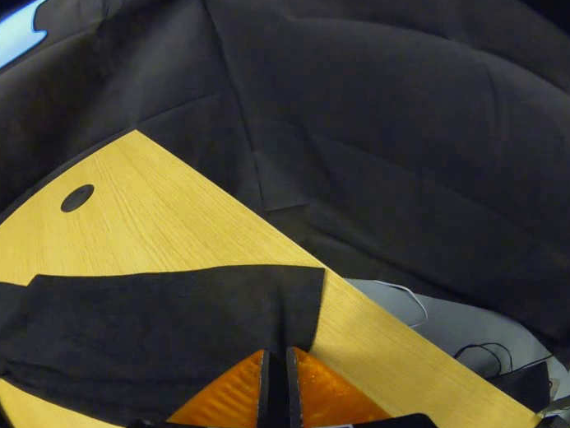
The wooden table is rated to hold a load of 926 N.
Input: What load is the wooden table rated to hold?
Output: 926 N
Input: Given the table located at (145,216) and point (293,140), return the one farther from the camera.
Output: point (293,140)
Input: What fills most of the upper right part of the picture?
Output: A large sheet of black fabric
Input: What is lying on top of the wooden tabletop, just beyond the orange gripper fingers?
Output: A piece of black cloth is lying on the wooden tabletop.
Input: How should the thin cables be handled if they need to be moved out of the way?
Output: Lift them gently without yanking or kinking them, as they may be connected to something.
